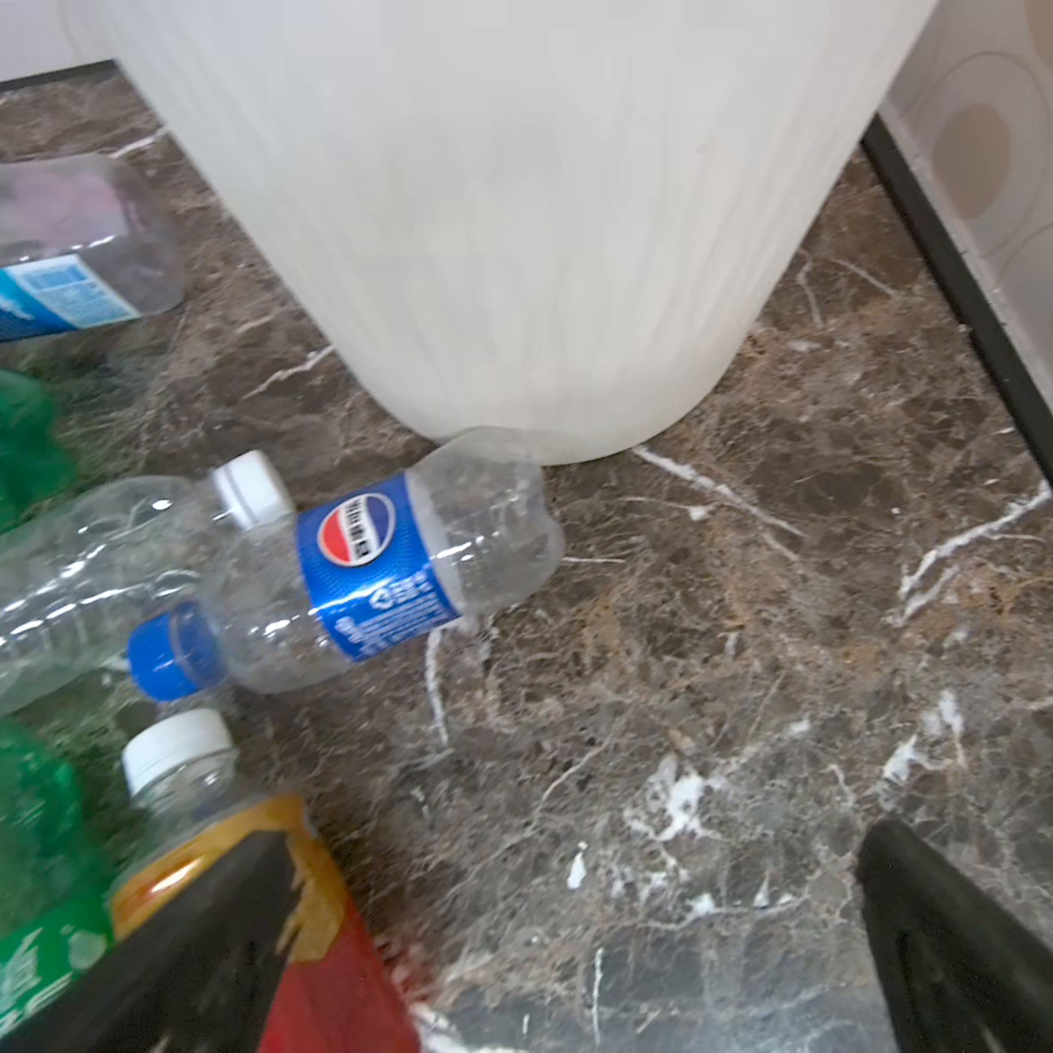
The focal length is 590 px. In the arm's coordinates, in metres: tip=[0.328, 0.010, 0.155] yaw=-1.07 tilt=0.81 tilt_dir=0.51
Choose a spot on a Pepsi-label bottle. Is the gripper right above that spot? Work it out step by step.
Pepsi-label bottle: at (363, 564)
Going straight down, the gripper lands at: (576, 789)
Gap right in the image ≈ -0.070 m
Gap up in the image ≈ 0.069 m
Image right, in the arm's axes = (cos(yaw), sin(yaw)) = (cos(-1.07), sin(-1.07)) = (0.480, -0.877)
Image up, in the arm's axes = (-sin(yaw), cos(yaw)) = (0.877, 0.480)
Move = gap right × image right + gap up × image up = -0.070 × (0.480, -0.877) + 0.069 × (0.877, 0.480) = (0.027, 0.095) m
Target = tip + move = (0.328, 0.010) + (0.027, 0.095) = (0.355, 0.105) m
Length of the move = √(0.027² + 0.095²) = 0.099 m
Lined up (within 0.02 m)? 0.099 ≥ 0.02, so no
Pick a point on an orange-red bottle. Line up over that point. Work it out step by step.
Orange-red bottle: at (337, 994)
Going straight down, the gripper lands at: (576, 789)
Gap right in the image ≈ -0.072 m
Gap up in the image ≈ -0.050 m
Image right, in the arm's axes = (cos(yaw), sin(yaw)) = (cos(-1.07), sin(-1.07)) = (0.480, -0.877)
Image up, in the arm's axes = (-sin(yaw), cos(yaw)) = (0.877, 0.480)
Move = gap right × image right + gap up × image up = -0.072 × (0.480, -0.877) + (-0.050) × (0.877, 0.480) = (-0.078, 0.039) m
Target = tip + move = (0.328, 0.010) + (-0.078, 0.039) = (0.250, 0.049) m
Length of the move = √((-0.078)² + 0.039²) = 0.087 m
Lined up before moving (within 0.02 m)? 0.087 ≥ 0.02, so no
